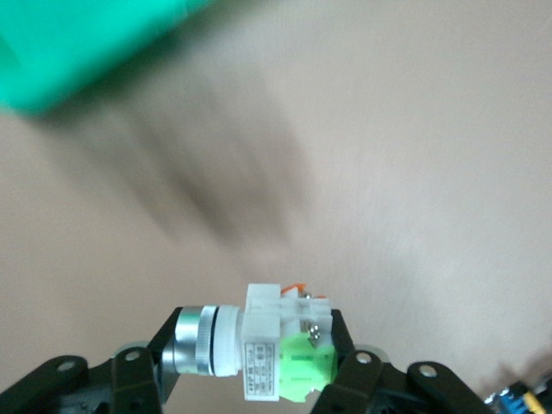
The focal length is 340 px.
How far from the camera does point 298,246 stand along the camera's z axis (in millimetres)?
216

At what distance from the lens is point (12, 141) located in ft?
0.638

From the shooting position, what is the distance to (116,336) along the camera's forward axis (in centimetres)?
24.0

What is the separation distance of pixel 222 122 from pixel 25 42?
11.0 centimetres

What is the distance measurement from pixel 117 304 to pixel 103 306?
1.1cm

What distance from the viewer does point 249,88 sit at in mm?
185

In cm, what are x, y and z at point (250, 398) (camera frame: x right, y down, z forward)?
(-1.1, 7.2, 12.8)

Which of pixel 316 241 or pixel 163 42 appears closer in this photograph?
pixel 163 42

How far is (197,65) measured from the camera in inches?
7.12

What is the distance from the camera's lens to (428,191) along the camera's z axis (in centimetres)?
20.3

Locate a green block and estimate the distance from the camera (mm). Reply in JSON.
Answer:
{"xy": [289, 355], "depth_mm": 122}

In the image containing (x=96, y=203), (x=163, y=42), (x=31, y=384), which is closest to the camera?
(x=31, y=384)

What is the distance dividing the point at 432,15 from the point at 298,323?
0.168m

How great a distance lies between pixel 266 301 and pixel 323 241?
0.298ft

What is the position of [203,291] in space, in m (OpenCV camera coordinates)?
(-0.051, 0.055, 0.227)

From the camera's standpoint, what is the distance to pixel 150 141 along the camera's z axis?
195 millimetres

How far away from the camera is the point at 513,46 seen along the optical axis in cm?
17.7

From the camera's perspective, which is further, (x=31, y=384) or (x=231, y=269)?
(x=231, y=269)
